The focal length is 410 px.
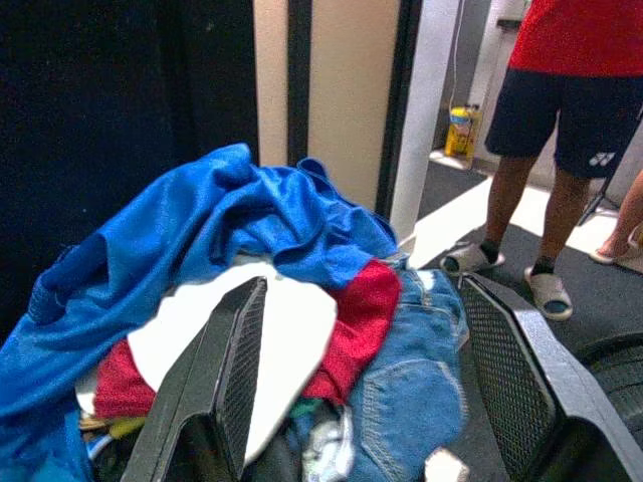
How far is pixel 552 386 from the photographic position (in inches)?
2.71

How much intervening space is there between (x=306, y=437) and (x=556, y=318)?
1172 millimetres

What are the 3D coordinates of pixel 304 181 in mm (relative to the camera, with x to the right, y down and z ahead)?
(-14, -46, 340)

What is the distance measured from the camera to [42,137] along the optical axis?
1.047 feet

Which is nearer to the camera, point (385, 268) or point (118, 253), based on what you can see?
point (118, 253)

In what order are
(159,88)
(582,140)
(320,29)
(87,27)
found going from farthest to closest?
(582,140) → (320,29) → (159,88) → (87,27)

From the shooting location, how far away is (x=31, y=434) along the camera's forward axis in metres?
0.270

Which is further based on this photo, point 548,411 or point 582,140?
point 582,140

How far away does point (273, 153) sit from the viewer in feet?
2.946

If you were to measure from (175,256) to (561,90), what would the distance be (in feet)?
3.647

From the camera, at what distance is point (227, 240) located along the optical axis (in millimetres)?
287

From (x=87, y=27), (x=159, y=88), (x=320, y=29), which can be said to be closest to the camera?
(x=87, y=27)

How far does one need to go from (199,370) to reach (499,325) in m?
0.063

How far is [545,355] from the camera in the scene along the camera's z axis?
2.94 inches

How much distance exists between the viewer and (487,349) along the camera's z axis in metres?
0.093

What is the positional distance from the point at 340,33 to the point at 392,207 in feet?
1.760

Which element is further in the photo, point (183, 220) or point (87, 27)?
point (87, 27)

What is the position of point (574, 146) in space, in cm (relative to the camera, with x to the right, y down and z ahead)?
(66.9, -23.8, 105.2)

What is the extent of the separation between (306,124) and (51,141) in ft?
2.097

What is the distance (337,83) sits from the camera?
3.002 feet

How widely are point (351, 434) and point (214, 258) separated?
152mm

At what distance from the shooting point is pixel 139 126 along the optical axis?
376 mm

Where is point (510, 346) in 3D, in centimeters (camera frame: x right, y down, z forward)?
(3.9, 2.3, 8.1)
